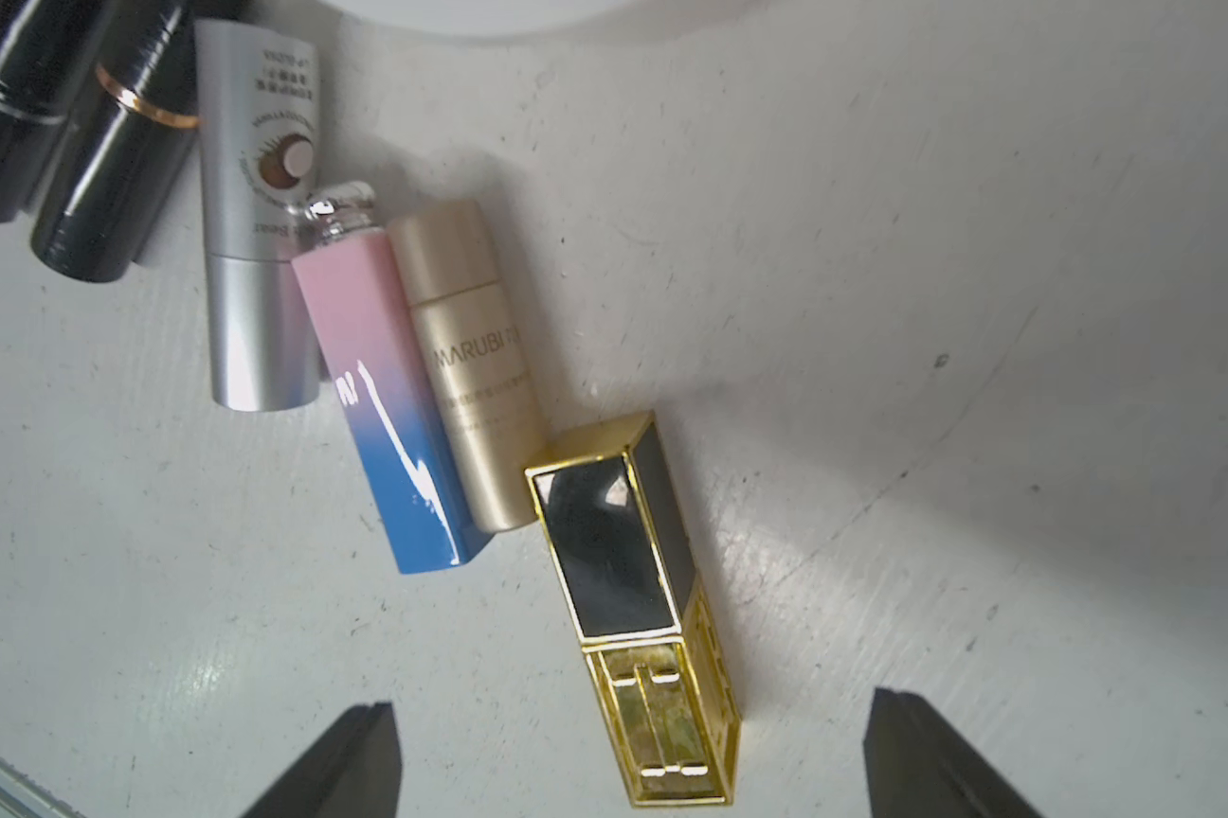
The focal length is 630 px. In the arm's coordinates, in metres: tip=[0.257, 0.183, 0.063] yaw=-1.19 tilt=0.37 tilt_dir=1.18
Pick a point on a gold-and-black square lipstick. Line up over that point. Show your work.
Gold-and-black square lipstick: at (629, 574)
Spot straight below the gripper: (640, 593)
Gap right in the picture ~ -0.003 m
Gap up in the picture ~ 0.004 m
Picture right, in the arm's axes = (cos(yaw), sin(yaw)) = (cos(-1.19), sin(-1.19)) = (0.372, -0.928)
Picture up, in the arm's axes = (-sin(yaw), cos(yaw)) = (0.928, 0.372)
Move = gap right * picture right + gap up * picture up = -0.003 * (0.372, -0.928) + 0.004 * (0.928, 0.372) = (0.003, 0.004) m
Target = tip + move = (0.257, 0.183) + (0.003, 0.004) = (0.260, 0.187) m
Distance to move = sqrt(0.003**2 + 0.004**2) = 0.005 m
Already lined up (within 0.02 m)? 0.005 < 0.02, so yes
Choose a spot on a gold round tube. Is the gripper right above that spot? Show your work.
Gold round tube: at (480, 368)
Spot straight below the gripper: (640, 593)
Gap right in the picture ~ -0.036 m
Gap up in the picture ~ 0.040 m
Picture right, in the arm's axes = (cos(yaw), sin(yaw)) = (cos(-1.19), sin(-1.19)) = (0.372, -0.928)
Picture up, in the arm's axes = (-sin(yaw), cos(yaw)) = (0.928, 0.372)
Move = gap right * picture right + gap up * picture up = -0.036 * (0.372, -0.928) + 0.040 * (0.928, 0.372) = (0.024, 0.048) m
Target = tip + move = (0.257, 0.183) + (0.024, 0.048) = (0.281, 0.231) m
Distance to move = sqrt(0.024**2 + 0.048**2) = 0.054 m
Lined up (within 0.02 m)? 0.054 >= 0.02, so no
